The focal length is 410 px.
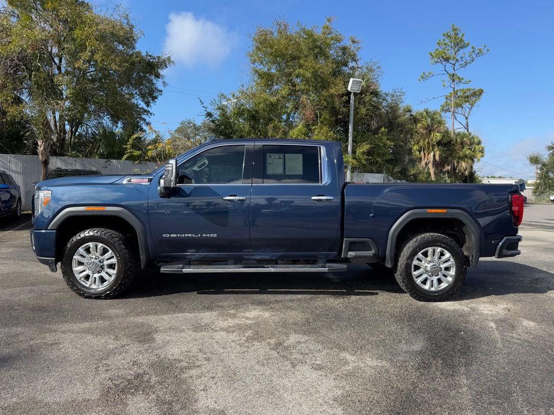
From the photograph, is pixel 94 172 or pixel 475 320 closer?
pixel 475 320

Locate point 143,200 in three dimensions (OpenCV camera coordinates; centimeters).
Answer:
(-162, -9, 504)

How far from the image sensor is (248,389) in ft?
10.1

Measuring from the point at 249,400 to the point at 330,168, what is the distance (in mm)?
3138

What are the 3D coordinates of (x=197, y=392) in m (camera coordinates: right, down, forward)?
(-0.58, 1.35, 3.02)

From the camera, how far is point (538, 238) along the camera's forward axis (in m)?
12.0

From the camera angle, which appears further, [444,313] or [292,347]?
[444,313]

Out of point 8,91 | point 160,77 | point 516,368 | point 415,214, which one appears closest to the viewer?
point 516,368

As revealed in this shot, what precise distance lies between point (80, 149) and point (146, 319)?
16790 millimetres

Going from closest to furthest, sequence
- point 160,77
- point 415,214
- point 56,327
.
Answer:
point 56,327, point 415,214, point 160,77

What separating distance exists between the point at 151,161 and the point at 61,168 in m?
3.83

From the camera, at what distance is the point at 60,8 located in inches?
498

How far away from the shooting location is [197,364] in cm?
346

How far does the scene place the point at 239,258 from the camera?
522 centimetres

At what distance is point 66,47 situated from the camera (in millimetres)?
12853

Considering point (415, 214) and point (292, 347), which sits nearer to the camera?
point (292, 347)

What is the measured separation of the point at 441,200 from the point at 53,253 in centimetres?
486

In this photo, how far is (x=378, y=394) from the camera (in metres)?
3.03

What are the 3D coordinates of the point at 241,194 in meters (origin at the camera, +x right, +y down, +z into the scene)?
(-0.44, -0.16, 5.09)

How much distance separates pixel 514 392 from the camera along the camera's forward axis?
3.09 m

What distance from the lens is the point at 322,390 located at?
3070 mm

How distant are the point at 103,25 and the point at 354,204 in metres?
11.5

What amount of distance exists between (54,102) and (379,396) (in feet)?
45.1
